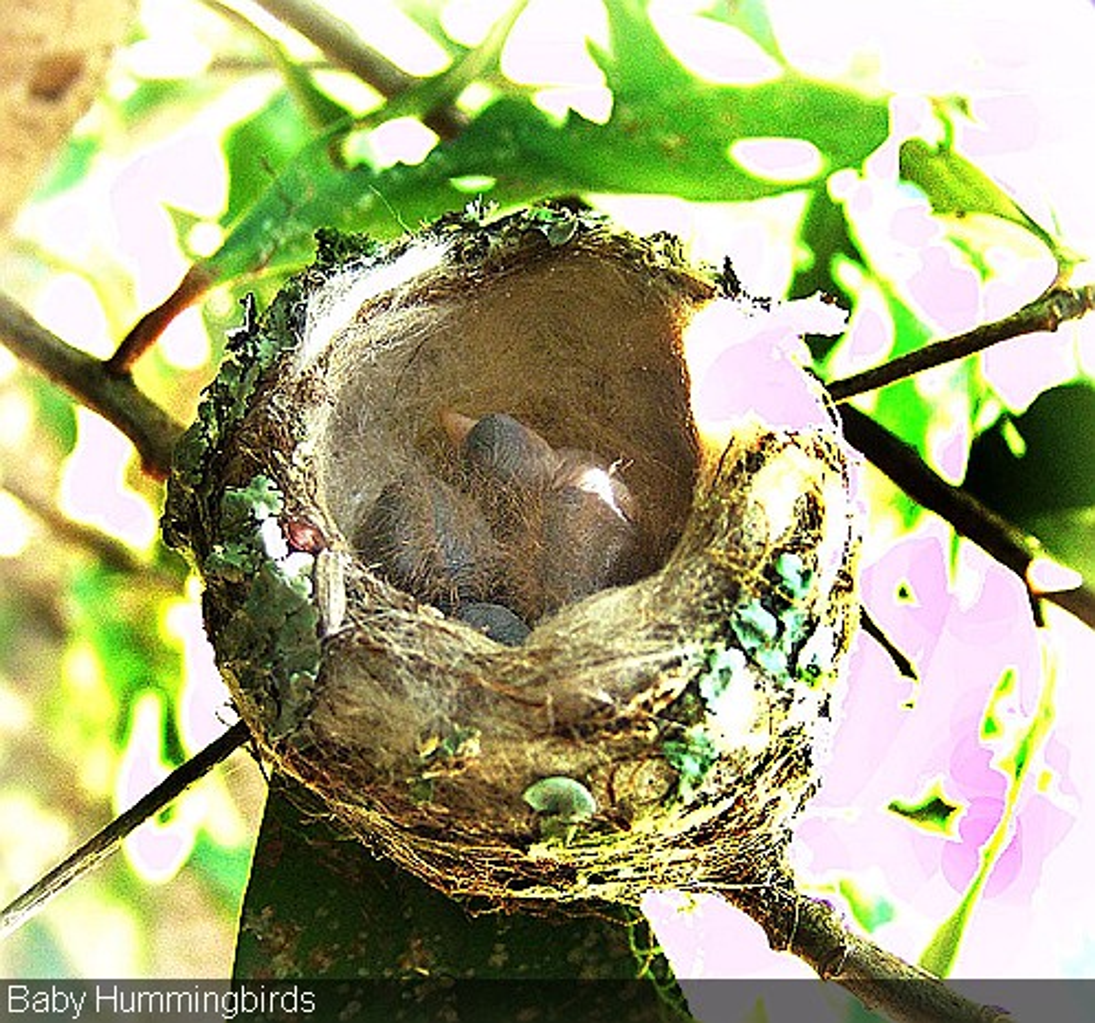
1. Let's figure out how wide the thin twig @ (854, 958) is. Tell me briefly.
Somewhere near 3 mm.
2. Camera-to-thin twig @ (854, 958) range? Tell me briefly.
About 142 mm.
